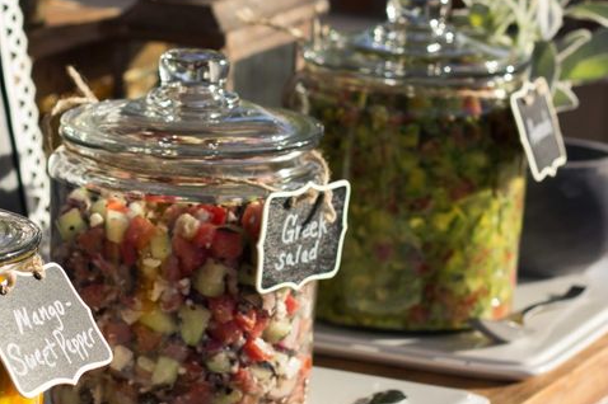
From the viewpoint of this photo, the metal lantern at (223, 12) is 197 cm away.
From where the picture was taken, the glass jar of green salad at (419, 168) is about 186 cm away.
The distance from the metal lantern at (223, 12) to the surface at (476, 170) is 22 cm.
Relative to the camera, the surface at (410, 314) sits at a depth of 190 cm.
